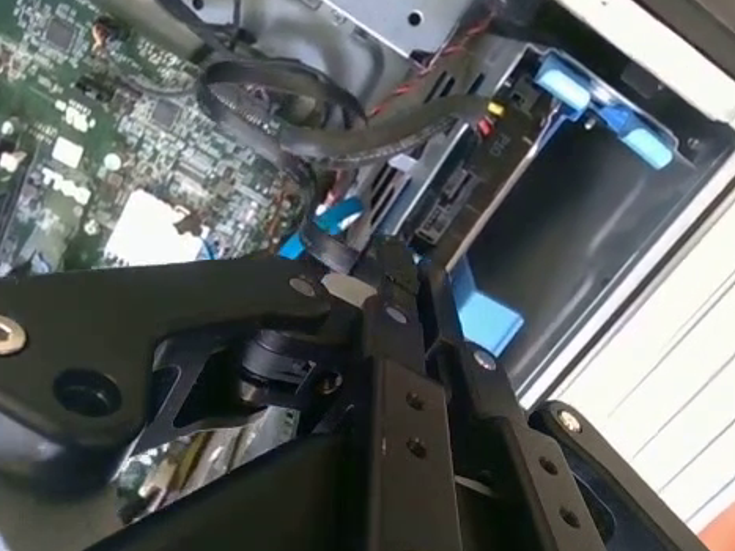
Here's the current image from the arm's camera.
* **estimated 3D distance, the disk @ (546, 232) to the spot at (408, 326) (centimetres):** 17
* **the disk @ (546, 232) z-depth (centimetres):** 27
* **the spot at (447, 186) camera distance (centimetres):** 20
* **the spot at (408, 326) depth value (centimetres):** 12
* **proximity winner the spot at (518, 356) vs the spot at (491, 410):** spot at (491, 410)
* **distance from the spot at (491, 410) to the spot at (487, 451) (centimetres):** 1
